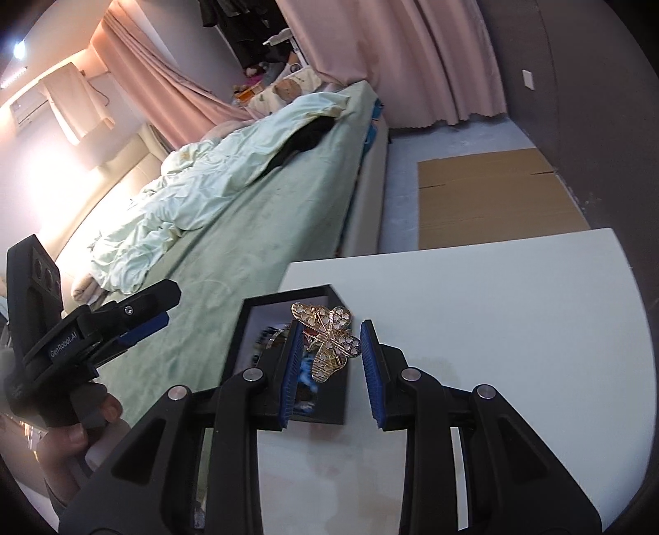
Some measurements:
The photo places the spot at (375,93) at a depth of 1253mm.
From where the picture was taken, the spot at (291,364) is about 86mm away.
Between the spot at (145,273) and the spot at (361,142), the distance is 869mm.
Between the spot at (291,364) and the spot at (375,93), the distance is 1603mm.
The distance between the lens and the spot at (145,273) is 693mm.
The distance from the camera to the spot at (419,285) comes out to 250mm.
